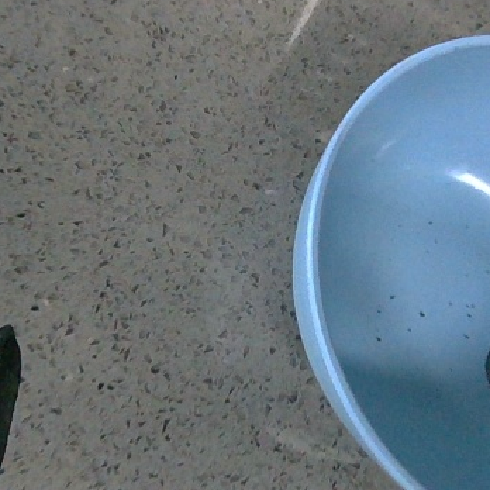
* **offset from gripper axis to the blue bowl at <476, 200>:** 9.1 centimetres to the right and 2.1 centimetres down
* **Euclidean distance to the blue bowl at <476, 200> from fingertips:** 13.7 centimetres
